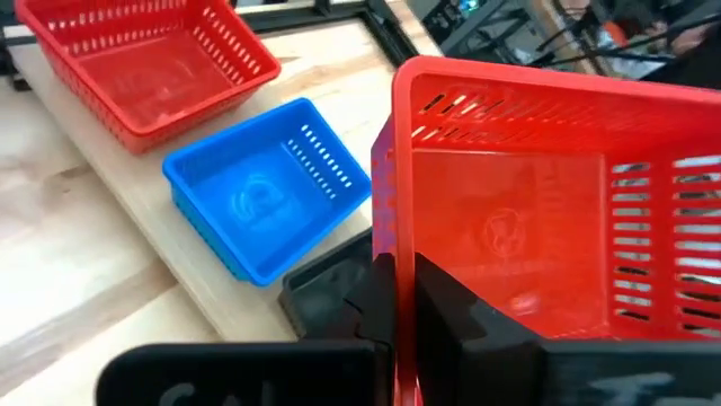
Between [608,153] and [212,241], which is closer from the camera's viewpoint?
[608,153]

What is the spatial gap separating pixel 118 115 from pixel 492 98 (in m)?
0.242

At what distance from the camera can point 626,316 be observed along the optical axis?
7.93 inches

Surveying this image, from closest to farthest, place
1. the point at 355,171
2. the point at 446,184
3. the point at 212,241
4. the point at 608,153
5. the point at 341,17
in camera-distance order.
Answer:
the point at 446,184
the point at 608,153
the point at 212,241
the point at 355,171
the point at 341,17

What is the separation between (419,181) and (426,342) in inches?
4.18

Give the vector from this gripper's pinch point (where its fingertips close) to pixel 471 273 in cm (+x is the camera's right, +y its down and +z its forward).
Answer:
(4.4, 1.5, 7.4)

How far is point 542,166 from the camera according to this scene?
0.643 ft

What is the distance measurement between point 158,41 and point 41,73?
98mm

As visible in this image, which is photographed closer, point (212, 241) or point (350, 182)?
point (212, 241)

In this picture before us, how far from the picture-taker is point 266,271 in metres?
0.291

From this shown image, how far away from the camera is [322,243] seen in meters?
0.382

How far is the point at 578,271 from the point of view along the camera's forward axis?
20.1cm

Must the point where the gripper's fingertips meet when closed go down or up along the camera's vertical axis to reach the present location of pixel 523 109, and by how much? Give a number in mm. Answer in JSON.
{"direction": "up", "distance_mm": 54}

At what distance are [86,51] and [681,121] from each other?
0.395m

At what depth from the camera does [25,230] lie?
27.5cm

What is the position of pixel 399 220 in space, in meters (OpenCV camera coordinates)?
(0.009, 0.003, 0.091)

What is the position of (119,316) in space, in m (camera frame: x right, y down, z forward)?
(-0.195, 0.088, 0.289)

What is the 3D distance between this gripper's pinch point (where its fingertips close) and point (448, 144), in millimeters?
87

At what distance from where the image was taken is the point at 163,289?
315 mm

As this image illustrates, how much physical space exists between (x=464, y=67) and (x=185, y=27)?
0.356m

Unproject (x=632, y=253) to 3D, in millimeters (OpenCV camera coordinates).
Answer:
(149, 26, 200)

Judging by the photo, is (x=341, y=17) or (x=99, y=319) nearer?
(x=99, y=319)

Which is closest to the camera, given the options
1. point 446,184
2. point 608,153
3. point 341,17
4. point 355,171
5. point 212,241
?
point 446,184

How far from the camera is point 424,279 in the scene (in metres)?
0.085

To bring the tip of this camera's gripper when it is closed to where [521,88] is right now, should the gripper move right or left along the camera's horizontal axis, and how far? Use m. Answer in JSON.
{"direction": "right", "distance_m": 0.038}

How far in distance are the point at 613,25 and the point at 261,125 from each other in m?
1.938

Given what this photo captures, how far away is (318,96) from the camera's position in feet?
1.698
